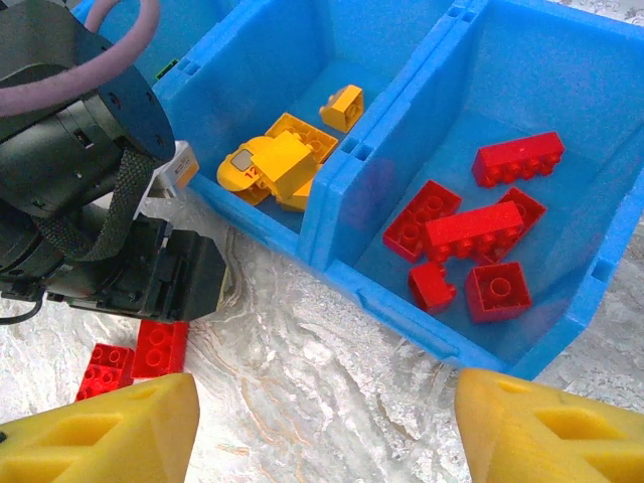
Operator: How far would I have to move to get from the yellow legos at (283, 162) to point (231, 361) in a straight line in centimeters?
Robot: 16.3 centimetres
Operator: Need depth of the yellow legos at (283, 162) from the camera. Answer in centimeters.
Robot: 30.3 centimetres
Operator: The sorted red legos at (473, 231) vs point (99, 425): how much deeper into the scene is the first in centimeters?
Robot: 19.6 centimetres
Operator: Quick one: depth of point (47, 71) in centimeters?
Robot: 12.6 centimetres
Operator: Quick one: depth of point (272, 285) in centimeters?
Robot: 33.5 centimetres
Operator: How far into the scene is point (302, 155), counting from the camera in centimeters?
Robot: 30.3 centimetres
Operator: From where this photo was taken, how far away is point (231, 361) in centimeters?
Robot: 31.4 centimetres
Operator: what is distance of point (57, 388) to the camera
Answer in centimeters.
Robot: 32.5 centimetres
